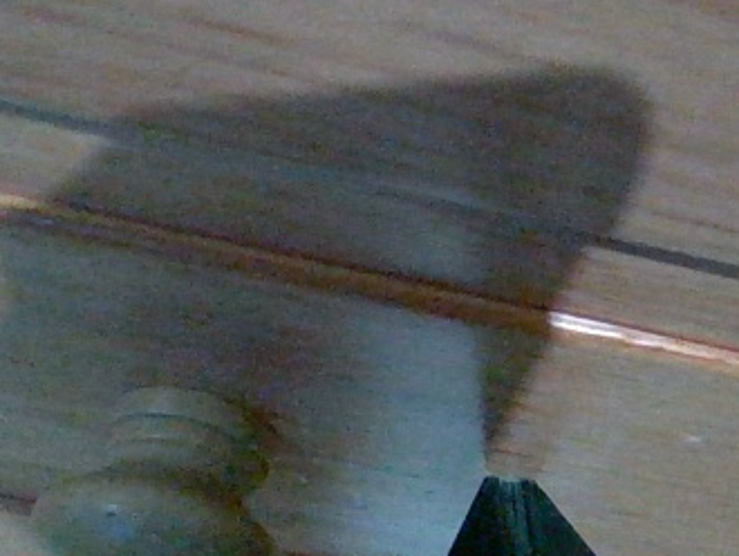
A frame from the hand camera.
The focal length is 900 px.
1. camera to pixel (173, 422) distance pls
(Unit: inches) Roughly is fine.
I'd say 4 in.
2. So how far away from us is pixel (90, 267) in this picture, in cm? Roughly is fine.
It's 8 cm away.
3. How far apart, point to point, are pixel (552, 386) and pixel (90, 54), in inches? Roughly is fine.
Best guess: 2 in.
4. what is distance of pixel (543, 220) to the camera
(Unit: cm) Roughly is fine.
7 cm or so.
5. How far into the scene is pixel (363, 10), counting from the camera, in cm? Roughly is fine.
Roughly 6 cm from the viewpoint.
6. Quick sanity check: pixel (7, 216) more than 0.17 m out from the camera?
No
